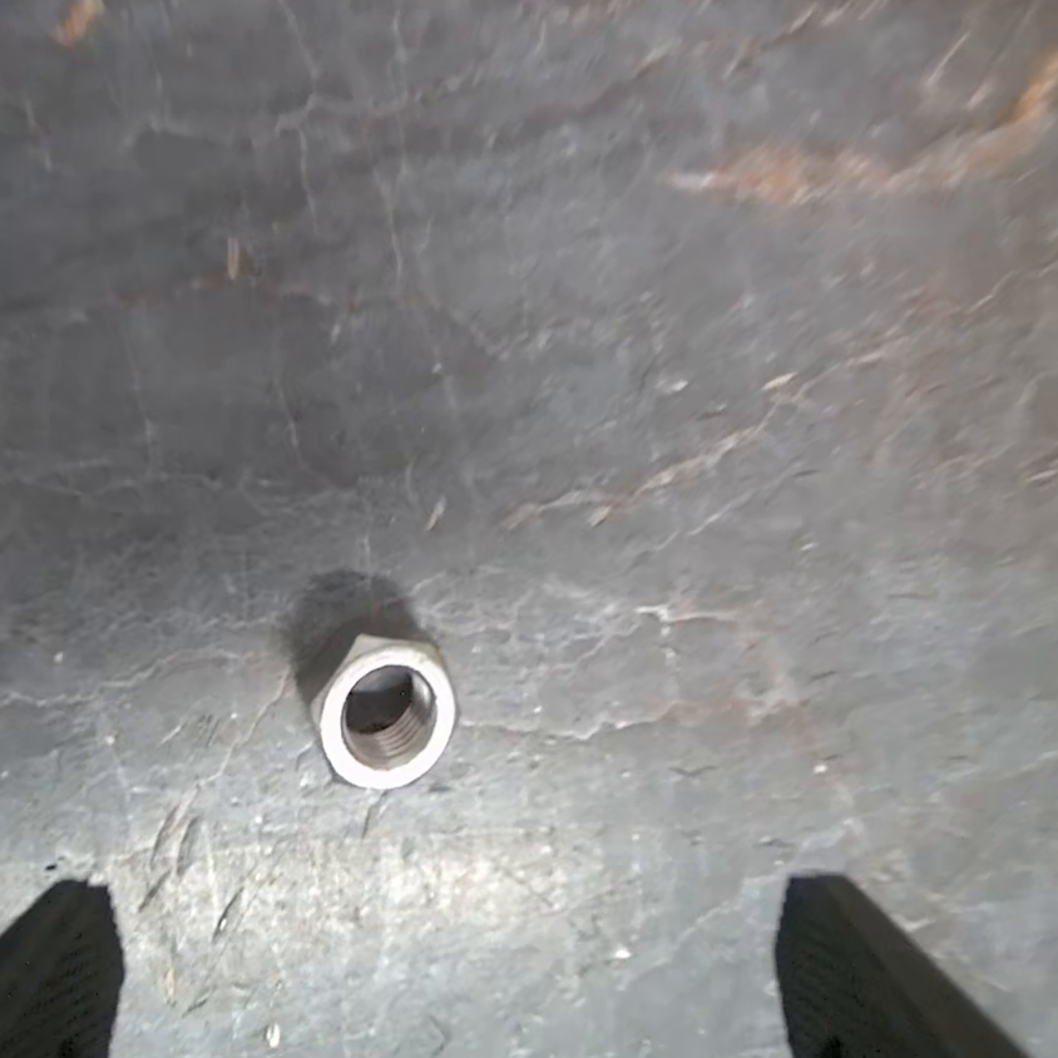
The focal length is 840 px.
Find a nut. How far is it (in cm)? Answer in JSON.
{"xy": [386, 707], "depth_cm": 14.9}
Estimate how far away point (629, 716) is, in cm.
16.9
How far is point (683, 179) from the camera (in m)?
0.163
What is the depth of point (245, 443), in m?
0.140
